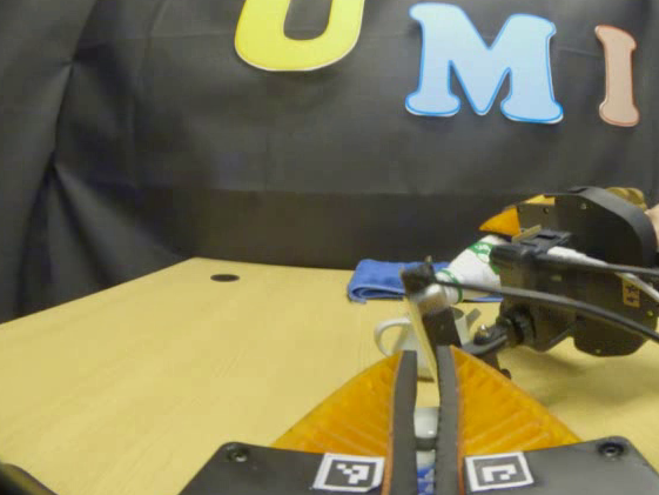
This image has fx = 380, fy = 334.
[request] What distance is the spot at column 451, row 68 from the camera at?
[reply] Looking through the camera, the spot at column 451, row 68 is about 71.9 cm away.
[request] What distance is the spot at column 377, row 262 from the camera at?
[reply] Looking through the camera, the spot at column 377, row 262 is about 76.5 cm away.
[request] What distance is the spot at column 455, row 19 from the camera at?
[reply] Looking through the camera, the spot at column 455, row 19 is about 70.1 cm away.
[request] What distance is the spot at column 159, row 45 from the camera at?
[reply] Looking through the camera, the spot at column 159, row 45 is about 75.8 cm away.
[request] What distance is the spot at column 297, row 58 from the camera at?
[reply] Looking through the camera, the spot at column 297, row 58 is about 75.0 cm away.
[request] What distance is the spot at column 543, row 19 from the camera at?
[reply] Looking through the camera, the spot at column 543, row 19 is about 67.2 cm away.
